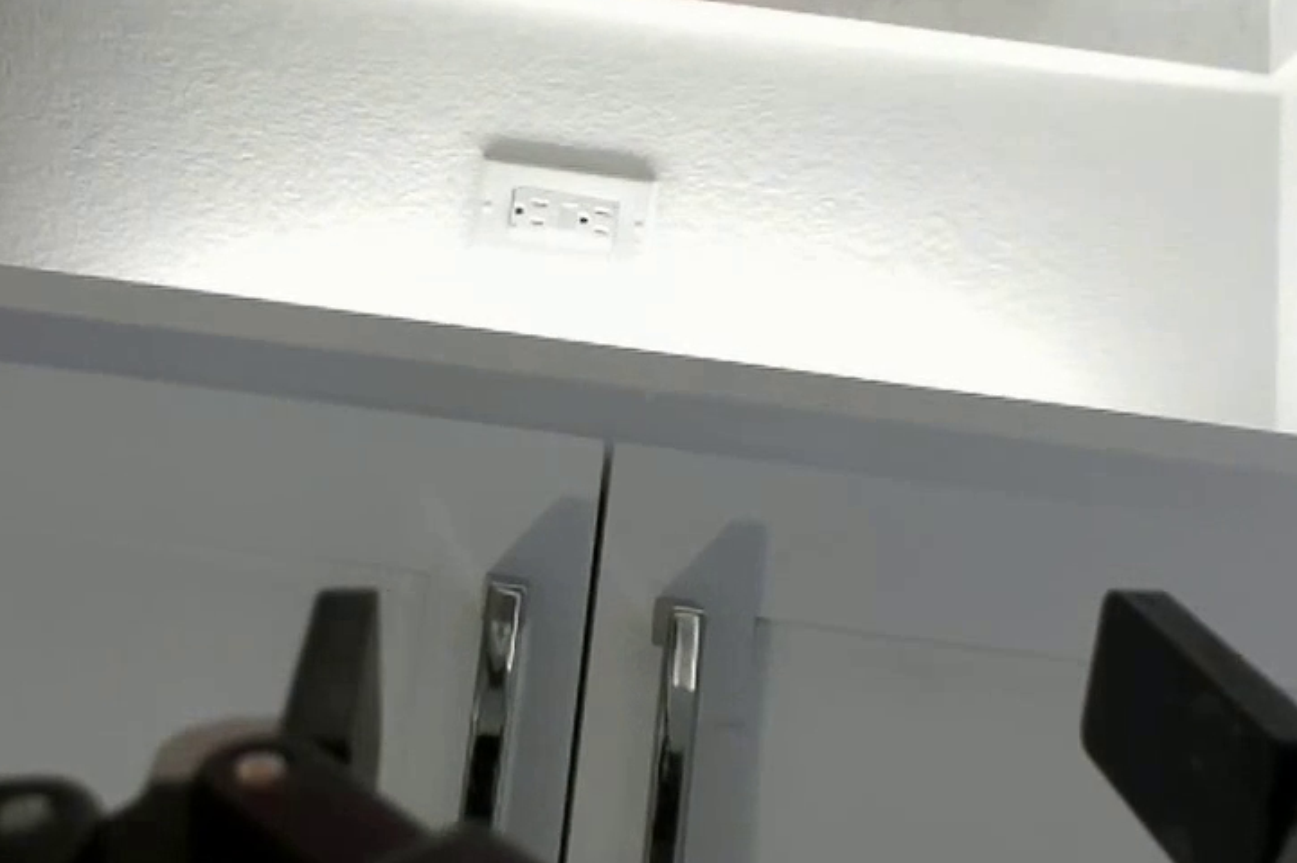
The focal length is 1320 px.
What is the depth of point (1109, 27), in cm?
88.0
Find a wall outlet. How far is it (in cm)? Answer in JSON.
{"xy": [572, 214], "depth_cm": 84.9}
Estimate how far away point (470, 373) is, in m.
0.487
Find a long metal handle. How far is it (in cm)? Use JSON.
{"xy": [677, 631], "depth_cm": 45.8}
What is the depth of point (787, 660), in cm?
46.7
